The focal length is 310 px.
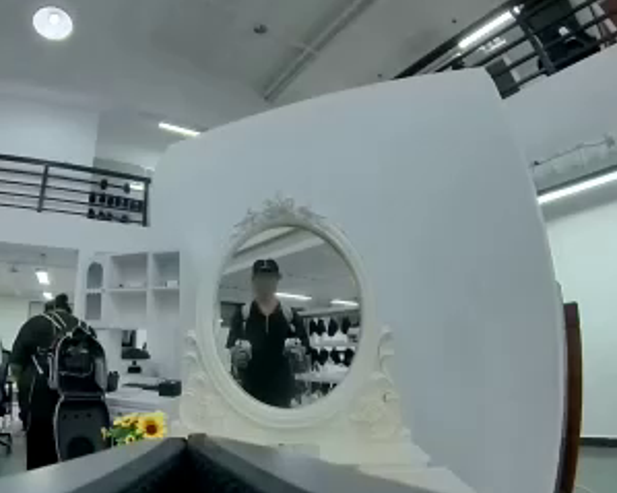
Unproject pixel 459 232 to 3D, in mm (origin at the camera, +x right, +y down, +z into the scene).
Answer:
(480, -51, 1035)

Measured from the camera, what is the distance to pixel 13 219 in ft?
9.08

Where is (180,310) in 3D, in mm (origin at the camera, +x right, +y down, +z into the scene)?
(-936, 478, 2164)

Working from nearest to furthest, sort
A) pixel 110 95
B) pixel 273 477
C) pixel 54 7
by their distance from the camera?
pixel 273 477
pixel 54 7
pixel 110 95

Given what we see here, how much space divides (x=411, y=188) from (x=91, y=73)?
495.7 cm

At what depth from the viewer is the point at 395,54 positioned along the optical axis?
5.30 metres

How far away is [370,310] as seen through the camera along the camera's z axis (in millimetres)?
934

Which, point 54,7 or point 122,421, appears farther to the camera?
point 54,7

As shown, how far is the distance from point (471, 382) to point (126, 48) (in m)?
5.33

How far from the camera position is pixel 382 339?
91.6cm

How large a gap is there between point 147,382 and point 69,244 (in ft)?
7.70

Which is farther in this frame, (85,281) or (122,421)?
(85,281)

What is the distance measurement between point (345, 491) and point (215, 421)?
3.054ft

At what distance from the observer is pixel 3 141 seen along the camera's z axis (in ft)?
9.25

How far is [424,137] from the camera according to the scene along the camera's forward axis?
1188mm

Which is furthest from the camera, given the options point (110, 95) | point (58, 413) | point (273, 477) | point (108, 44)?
point (110, 95)

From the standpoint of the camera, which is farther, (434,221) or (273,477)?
(434,221)

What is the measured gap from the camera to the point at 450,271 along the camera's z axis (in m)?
1.00

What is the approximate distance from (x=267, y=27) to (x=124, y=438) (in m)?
5.52

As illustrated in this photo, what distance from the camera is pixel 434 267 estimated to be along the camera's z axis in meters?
1.02

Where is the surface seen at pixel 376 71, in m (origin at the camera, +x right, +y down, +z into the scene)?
(1.353, -3.099, 5.600)

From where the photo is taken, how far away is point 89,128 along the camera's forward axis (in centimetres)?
387.8

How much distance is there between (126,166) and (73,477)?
5.37 m
